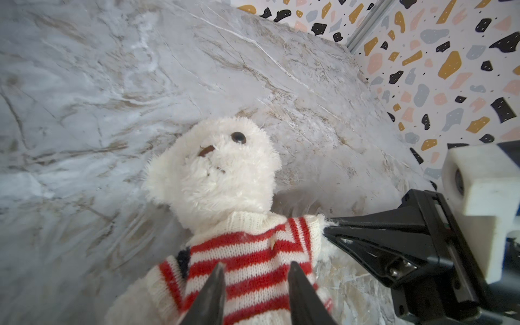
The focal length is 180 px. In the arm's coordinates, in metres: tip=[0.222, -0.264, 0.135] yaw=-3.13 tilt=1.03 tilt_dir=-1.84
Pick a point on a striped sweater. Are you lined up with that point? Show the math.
Striped sweater: pixel (257, 243)
Going straight down, the gripper lands at: (231, 278)
Error right in the image ≈ 0.019 m
Error up in the image ≈ 0.022 m
Image right, in the arm's axes = (cos(yaw), sin(yaw)) = (cos(-3.13), sin(-3.13)) = (-1.000, -0.012)
Image up, in the arm's axes = (-sin(yaw), cos(yaw)) = (0.012, -1.000)
Move = error right × image right + error up × image up = 0.019 × (-1.000, -0.012) + 0.022 × (0.012, -1.000) = (-0.019, -0.022) m
Target = tip + move = (0.222, -0.264) + (-0.019, -0.022) = (0.203, -0.286) m
Length of the move = √((-0.019)² + (-0.022)²) = 0.029 m
Lined up (within 0.02 m)? 0.029 ≥ 0.02, so no
